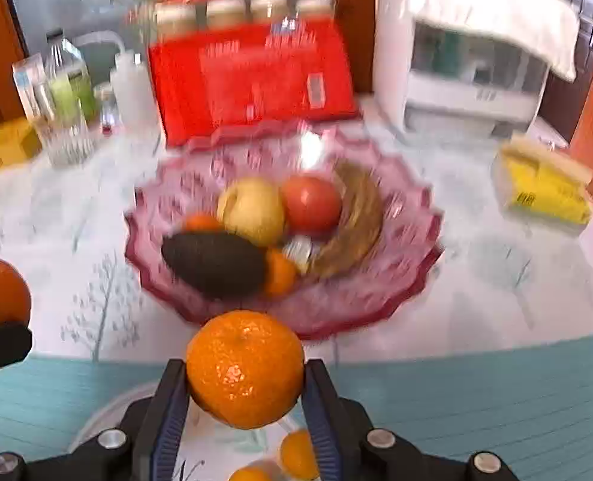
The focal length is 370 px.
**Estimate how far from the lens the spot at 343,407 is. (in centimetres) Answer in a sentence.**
The depth is 9.0cm.

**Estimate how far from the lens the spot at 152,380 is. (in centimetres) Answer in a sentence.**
The depth is 26.1cm.

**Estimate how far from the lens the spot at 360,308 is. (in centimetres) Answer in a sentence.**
The depth is 25.9cm.

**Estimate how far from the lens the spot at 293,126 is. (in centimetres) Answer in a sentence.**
The depth is 40.3cm.

